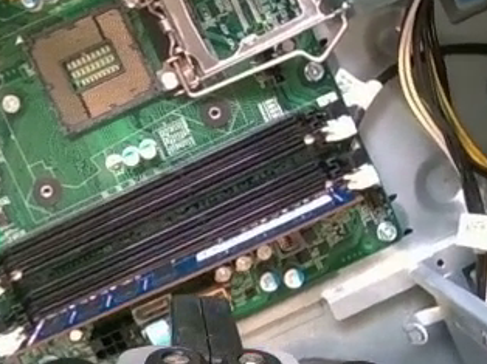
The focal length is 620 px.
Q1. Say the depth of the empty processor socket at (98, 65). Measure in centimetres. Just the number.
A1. 24.5

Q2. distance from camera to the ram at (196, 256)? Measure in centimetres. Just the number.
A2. 22.5

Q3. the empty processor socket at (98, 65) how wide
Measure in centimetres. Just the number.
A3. 4.0

